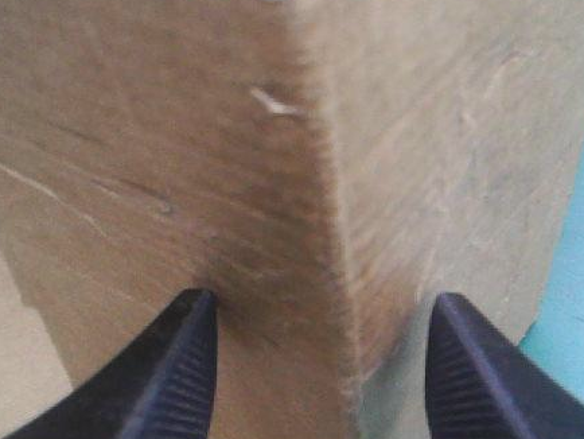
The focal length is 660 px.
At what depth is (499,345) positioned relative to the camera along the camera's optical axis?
9.9 cm

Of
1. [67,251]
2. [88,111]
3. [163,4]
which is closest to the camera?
[163,4]

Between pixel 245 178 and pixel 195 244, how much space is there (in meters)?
0.026

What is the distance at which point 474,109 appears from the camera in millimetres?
109

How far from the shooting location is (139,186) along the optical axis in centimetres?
11.1

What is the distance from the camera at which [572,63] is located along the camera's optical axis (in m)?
0.146

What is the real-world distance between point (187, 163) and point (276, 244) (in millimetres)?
17

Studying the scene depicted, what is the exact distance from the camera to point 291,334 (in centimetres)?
11.3

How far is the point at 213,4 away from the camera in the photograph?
0.071 m

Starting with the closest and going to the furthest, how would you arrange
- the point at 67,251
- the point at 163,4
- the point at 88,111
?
the point at 163,4
the point at 88,111
the point at 67,251

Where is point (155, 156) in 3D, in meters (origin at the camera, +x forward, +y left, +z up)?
(0.102, 0.021, 0.010)

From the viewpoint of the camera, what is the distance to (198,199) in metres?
0.102

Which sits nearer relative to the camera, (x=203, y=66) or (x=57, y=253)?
(x=203, y=66)

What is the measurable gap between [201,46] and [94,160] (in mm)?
46

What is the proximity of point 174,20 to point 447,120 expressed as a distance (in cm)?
4.6

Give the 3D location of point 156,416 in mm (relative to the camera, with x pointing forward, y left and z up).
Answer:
(85, 17, -24)

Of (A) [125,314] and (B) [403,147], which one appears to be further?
(A) [125,314]

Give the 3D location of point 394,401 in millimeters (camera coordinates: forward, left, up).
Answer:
(137, -21, -36)

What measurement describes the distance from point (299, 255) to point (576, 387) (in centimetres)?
16.1

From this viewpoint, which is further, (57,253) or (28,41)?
(57,253)

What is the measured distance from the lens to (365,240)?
0.096 metres

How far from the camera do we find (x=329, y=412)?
124 mm

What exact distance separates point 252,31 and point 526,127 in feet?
0.280
